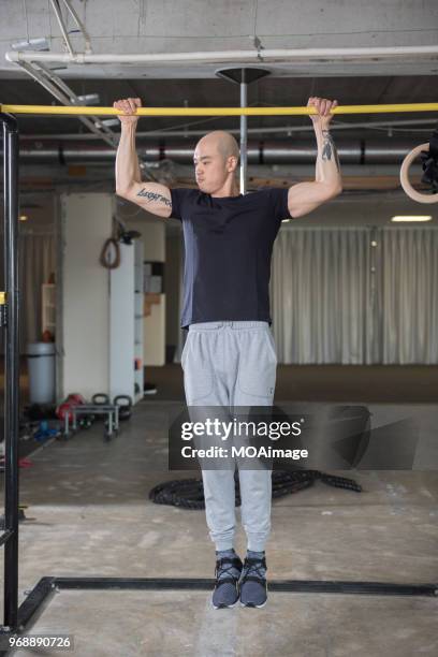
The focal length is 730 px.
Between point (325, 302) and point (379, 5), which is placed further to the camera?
point (325, 302)

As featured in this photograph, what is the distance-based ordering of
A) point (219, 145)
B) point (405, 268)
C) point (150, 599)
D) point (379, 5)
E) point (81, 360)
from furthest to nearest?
point (405, 268) → point (81, 360) → point (379, 5) → point (150, 599) → point (219, 145)

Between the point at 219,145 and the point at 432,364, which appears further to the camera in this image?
the point at 432,364

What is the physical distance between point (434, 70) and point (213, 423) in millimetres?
2506

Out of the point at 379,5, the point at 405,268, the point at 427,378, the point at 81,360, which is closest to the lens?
the point at 379,5

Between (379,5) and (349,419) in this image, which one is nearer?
(379,5)

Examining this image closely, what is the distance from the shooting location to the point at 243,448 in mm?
2506

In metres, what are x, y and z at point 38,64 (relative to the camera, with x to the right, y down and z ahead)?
(-0.85, -1.25, 3.47)

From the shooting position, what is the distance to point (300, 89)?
20.1 feet

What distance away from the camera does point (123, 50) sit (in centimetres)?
385

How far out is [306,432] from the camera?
266 cm

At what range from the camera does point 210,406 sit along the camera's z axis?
2.50m

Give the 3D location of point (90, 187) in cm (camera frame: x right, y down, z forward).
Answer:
(-149, -164, 852)

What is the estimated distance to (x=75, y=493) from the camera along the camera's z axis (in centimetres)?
513

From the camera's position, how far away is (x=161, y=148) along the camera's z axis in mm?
6988

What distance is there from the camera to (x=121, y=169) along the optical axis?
2.58 m

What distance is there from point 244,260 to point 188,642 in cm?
144

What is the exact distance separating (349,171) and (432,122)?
62.9 inches

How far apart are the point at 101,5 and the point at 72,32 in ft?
0.74

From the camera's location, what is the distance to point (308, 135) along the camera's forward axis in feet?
24.4

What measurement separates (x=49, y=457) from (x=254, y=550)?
13.5 ft

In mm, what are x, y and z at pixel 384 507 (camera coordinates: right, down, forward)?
(1086, 1171, 4809)

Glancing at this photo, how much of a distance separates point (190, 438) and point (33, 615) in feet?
3.55
